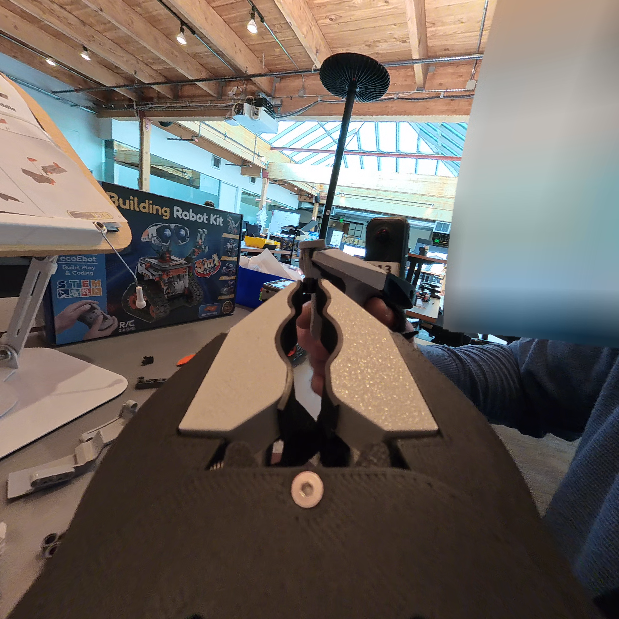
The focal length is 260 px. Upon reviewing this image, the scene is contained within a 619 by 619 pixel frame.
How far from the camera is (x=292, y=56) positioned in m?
3.837

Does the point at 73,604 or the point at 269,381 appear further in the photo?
the point at 269,381

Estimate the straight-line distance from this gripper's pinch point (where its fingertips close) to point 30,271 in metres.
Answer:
0.301

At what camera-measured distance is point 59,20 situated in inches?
147.49

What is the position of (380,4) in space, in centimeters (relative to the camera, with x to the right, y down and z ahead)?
(76.3, -328.2, 279.9)

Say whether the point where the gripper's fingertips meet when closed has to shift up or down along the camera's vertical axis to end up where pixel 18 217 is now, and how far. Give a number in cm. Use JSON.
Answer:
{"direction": "up", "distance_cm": 5.5}

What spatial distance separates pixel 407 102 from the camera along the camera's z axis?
371.4cm

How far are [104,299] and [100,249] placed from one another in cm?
13.7

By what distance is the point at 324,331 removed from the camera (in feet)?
0.350

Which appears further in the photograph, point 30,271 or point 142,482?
point 30,271

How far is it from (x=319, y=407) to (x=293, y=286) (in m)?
0.261

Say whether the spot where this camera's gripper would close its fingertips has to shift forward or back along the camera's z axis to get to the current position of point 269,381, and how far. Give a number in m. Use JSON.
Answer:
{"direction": "back", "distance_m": 0.076}

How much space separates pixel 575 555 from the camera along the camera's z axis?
18.8 centimetres

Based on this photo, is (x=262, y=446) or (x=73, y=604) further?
(x=262, y=446)

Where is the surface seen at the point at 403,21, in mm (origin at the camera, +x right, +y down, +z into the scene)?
(1060, -3253, 2930)

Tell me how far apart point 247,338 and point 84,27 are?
6.711 m

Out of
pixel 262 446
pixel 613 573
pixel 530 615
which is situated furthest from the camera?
pixel 613 573

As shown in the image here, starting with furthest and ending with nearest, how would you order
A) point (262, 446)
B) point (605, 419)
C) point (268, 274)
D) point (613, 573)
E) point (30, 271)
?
point (268, 274), point (30, 271), point (605, 419), point (613, 573), point (262, 446)

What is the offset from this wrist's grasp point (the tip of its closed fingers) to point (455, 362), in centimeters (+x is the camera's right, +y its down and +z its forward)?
(17.9, 8.1, 16.8)

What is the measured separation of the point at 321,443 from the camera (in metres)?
0.249

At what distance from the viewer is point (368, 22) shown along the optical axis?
3025 millimetres

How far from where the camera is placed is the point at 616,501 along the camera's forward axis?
17.2 cm

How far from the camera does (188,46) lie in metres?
3.988

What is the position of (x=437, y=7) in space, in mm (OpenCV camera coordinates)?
(1320, -3122, 2682)

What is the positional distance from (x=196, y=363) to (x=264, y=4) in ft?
15.333

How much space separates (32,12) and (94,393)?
21.031 ft

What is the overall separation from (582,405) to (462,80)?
467.3 cm
